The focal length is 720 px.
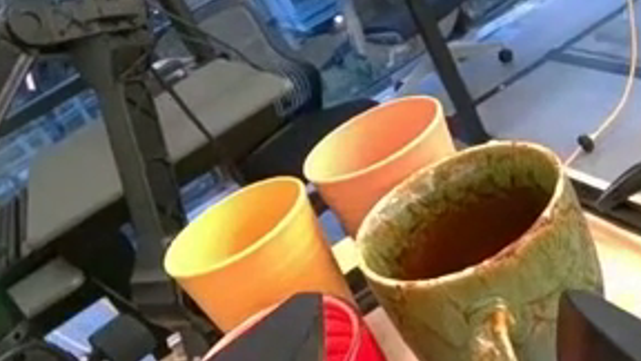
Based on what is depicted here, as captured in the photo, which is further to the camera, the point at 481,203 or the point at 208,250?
the point at 208,250

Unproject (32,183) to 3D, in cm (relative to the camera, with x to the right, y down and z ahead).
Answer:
(-54.4, 0.7, 142.0)

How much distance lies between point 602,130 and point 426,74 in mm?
1205

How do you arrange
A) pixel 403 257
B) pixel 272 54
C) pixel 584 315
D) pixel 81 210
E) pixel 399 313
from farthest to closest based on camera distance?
pixel 272 54 > pixel 81 210 > pixel 403 257 > pixel 399 313 > pixel 584 315

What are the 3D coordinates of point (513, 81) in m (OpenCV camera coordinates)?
(0.928, -0.474, 3.390)

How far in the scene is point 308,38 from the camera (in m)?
3.779

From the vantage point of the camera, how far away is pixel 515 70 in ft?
11.381

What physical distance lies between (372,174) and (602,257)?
1.201ft

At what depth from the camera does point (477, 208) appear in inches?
14.00

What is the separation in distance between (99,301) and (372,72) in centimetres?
278.5

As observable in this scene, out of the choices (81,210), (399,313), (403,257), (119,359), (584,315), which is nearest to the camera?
(584,315)

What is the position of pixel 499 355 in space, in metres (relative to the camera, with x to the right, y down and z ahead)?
(0.066, 0.064, 0.256)

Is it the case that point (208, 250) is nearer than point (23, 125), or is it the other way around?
point (208, 250)

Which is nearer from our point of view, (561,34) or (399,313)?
(399,313)

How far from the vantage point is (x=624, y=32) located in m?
3.236

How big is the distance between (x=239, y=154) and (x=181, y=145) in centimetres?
9.5

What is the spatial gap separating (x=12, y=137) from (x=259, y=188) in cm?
336.7

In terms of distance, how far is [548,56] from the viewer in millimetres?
3411

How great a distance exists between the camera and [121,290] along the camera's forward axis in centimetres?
115.4

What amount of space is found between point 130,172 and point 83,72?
98 millimetres

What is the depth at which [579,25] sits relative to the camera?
3541 mm

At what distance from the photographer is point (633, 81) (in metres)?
2.808

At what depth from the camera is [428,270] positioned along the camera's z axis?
0.359 meters
